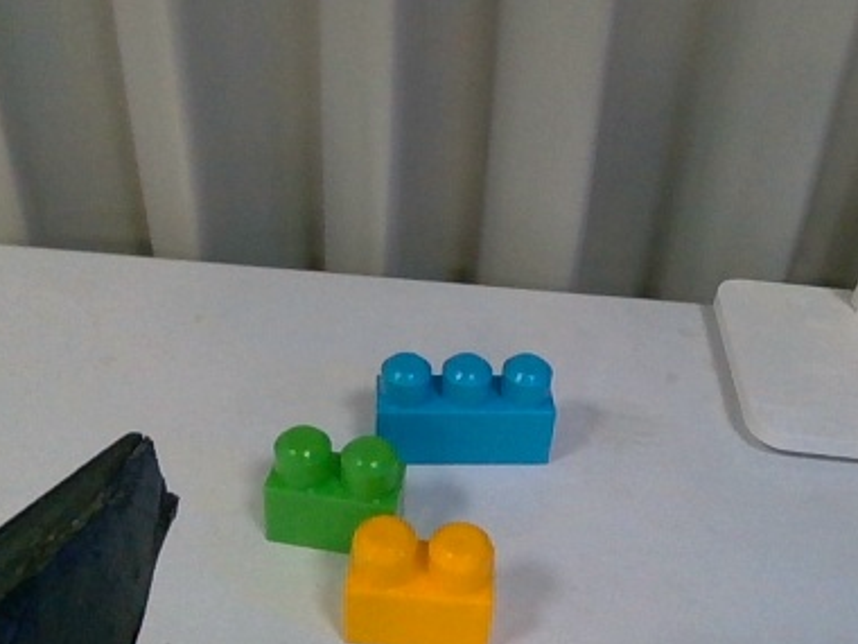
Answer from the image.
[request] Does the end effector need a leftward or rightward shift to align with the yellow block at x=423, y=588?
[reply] Left
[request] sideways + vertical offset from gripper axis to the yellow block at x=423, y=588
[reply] 1.7 cm to the left; 23.2 cm down
